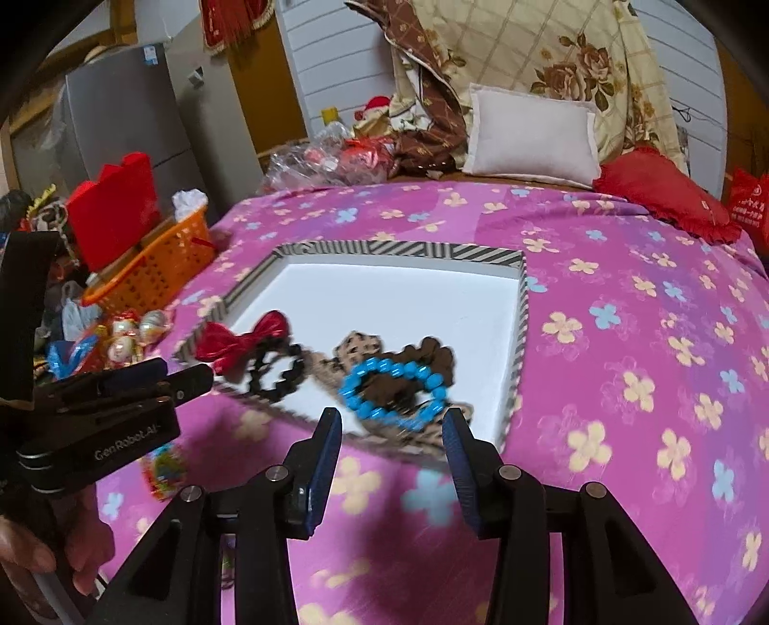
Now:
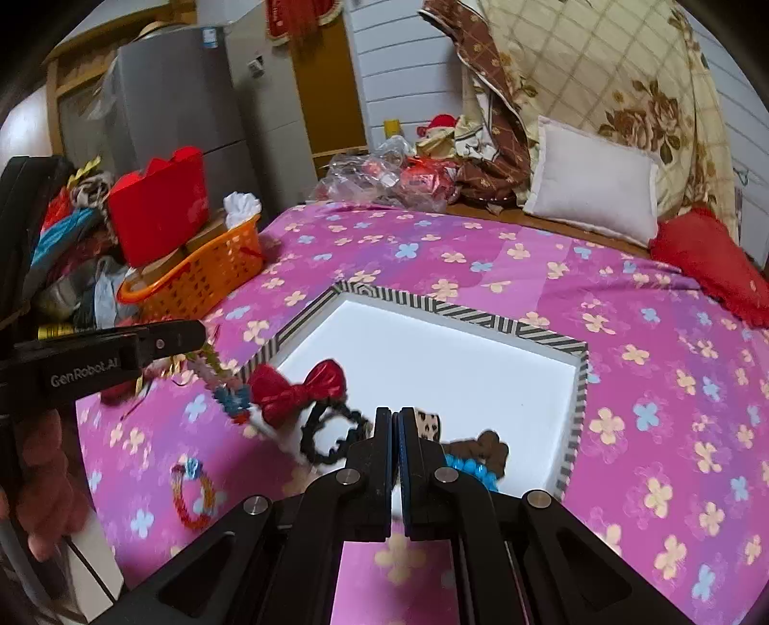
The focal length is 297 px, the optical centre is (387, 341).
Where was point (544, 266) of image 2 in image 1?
[481, 207]
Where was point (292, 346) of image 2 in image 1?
[240, 309]
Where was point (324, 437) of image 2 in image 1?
[270, 376]
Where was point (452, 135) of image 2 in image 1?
[387, 113]
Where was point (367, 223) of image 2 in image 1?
[310, 203]
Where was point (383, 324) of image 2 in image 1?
[324, 275]
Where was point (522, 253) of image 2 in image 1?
[459, 201]
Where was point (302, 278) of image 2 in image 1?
[250, 257]
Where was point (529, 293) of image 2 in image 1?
[465, 228]
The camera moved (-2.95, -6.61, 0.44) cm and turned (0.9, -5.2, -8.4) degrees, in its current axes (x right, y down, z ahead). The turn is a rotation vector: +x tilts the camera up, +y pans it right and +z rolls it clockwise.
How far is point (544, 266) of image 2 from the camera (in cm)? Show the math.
Match in image 1: (481, 207)
Lens distortion: too large to triangulate
Depth: about 42.1 cm
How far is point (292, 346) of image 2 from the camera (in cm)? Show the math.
Match in image 1: (240, 309)
Lens distortion: too large to triangulate
Depth: about 35.8 cm
